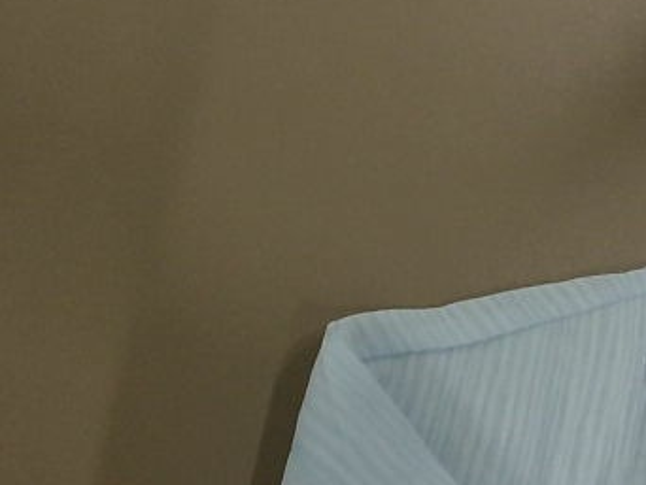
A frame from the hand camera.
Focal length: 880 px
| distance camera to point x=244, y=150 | 12.4 inches |
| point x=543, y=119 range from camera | 13.6 inches |
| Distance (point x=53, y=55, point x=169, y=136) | 1.9 inches |
